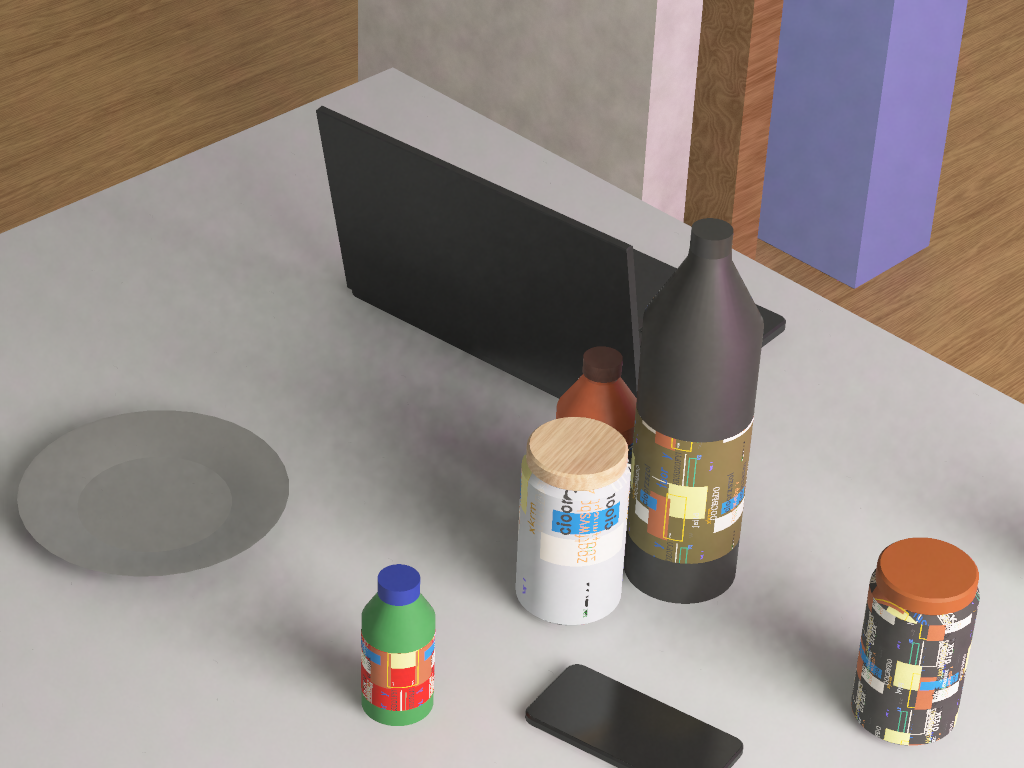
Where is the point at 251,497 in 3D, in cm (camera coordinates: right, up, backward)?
(-20.7, -9.0, -197.5)

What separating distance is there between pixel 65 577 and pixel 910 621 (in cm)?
64.6

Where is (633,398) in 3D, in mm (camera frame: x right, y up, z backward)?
(94, -11, -1909)

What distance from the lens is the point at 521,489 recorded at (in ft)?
6.025

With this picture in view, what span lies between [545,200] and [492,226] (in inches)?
14.28

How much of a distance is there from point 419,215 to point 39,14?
8.191 ft

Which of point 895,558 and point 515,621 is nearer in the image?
point 895,558

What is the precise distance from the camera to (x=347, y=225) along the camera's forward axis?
2166mm

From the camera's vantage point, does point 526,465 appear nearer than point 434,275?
Yes

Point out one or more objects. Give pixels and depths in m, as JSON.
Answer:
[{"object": "jar", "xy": [915, 641], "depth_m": 1.720}, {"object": "bottle", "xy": [693, 425], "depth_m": 1.804}]

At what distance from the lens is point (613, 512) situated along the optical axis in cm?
182.0

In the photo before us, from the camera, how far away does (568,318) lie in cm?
203.3

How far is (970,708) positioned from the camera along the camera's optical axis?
71.60 inches

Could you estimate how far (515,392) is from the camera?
2.121 meters

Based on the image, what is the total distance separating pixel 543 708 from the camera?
1.790m

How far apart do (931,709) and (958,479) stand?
0.332m

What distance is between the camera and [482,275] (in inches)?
81.75

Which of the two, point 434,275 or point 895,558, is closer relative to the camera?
point 895,558
